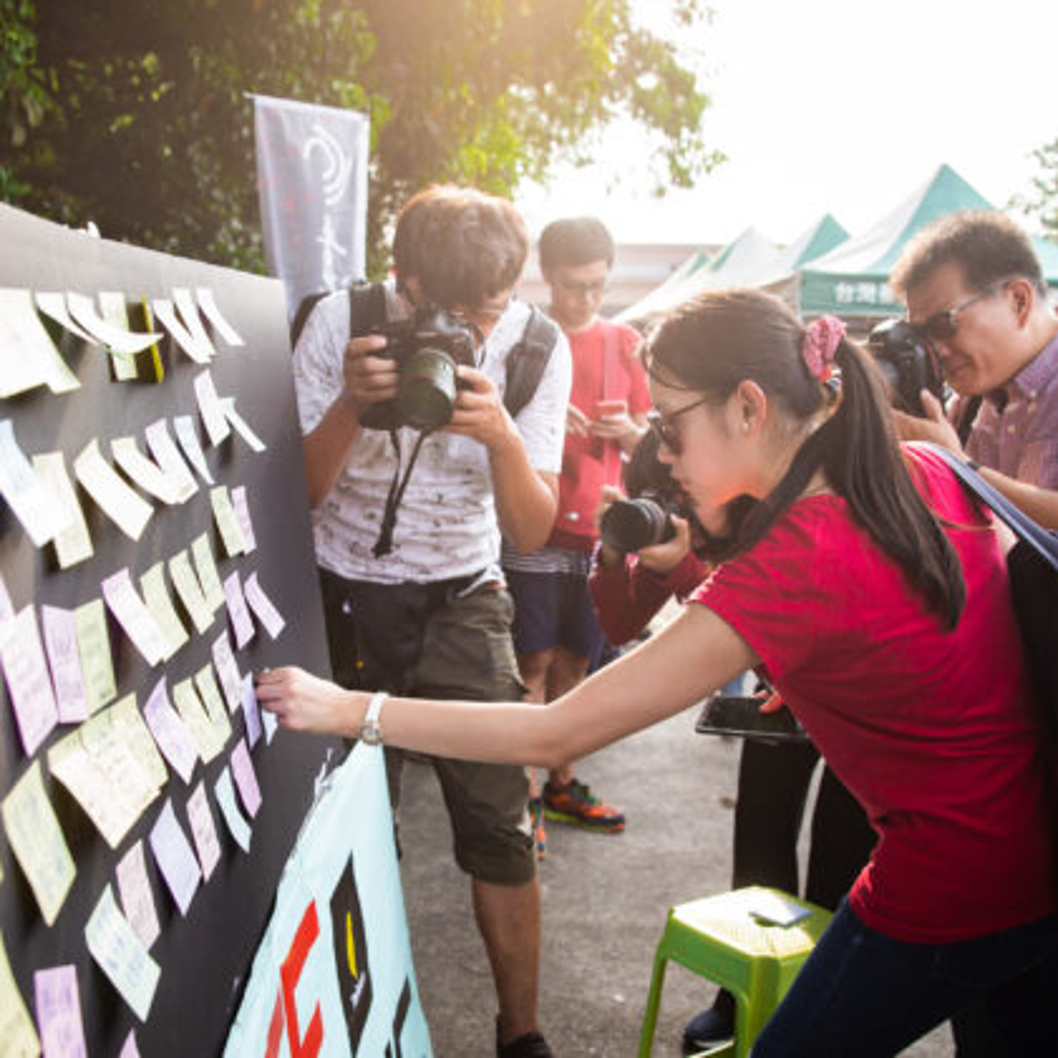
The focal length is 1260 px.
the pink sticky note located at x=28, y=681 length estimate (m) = 0.074
